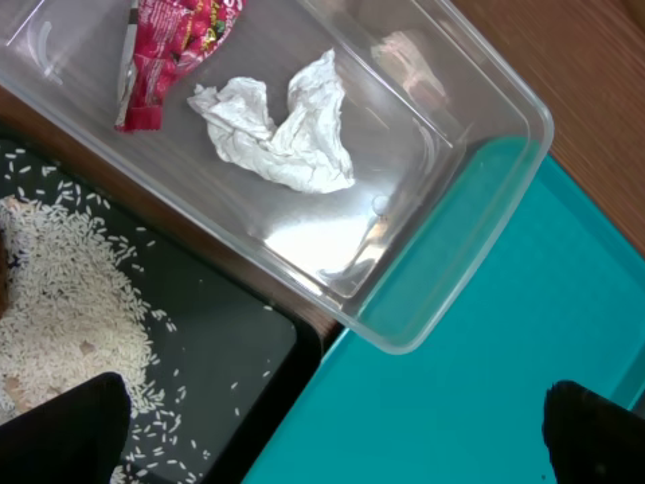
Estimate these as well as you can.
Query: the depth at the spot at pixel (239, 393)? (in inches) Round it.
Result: 13 in from the camera.
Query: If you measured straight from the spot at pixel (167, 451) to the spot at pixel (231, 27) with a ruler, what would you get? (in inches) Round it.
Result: It's about 12 in.
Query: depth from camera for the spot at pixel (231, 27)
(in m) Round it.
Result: Around 0.30 m.
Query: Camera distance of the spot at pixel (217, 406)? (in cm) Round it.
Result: Looks like 33 cm.
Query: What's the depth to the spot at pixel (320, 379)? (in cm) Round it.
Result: I'd estimate 35 cm.
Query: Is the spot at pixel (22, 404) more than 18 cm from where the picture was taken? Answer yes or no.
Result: yes
